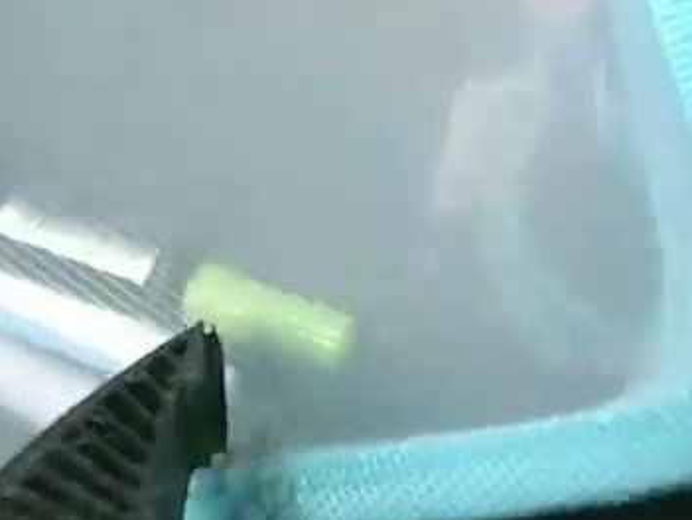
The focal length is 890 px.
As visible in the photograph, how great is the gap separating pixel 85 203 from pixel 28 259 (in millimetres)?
16

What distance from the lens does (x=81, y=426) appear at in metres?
0.110

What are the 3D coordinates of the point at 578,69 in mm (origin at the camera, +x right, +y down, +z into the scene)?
(42, -34, 164)

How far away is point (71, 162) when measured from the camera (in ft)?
0.590

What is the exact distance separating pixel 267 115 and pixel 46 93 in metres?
0.048

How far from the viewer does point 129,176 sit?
0.582ft

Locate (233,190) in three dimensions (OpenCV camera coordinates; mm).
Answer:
(-22, -14, 173)

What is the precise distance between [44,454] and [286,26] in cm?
10.2

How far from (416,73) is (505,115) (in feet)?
0.061

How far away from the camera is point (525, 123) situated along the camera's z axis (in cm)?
16.5

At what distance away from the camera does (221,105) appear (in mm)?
176

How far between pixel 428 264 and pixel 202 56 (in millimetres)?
62

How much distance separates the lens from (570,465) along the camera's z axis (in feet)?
0.446

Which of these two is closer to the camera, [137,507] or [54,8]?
[137,507]

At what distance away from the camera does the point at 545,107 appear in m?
0.164

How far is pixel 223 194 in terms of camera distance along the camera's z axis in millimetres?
173

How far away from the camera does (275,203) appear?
170 millimetres

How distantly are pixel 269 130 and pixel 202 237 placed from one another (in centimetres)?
2.5

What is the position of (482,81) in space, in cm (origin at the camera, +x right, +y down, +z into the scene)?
(2.5, -3.3, 16.7)
